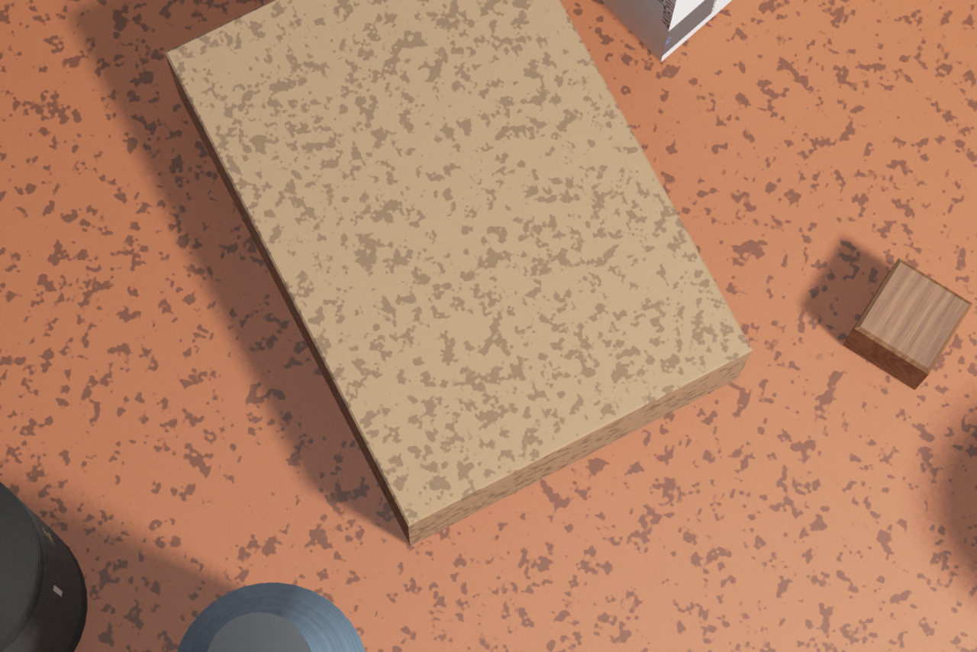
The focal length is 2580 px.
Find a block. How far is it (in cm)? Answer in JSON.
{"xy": [907, 324], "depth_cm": 89.3}
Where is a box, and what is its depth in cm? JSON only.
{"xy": [459, 237], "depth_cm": 87.7}
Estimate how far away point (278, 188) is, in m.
0.880
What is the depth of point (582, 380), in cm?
86.7
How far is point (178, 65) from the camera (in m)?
0.889
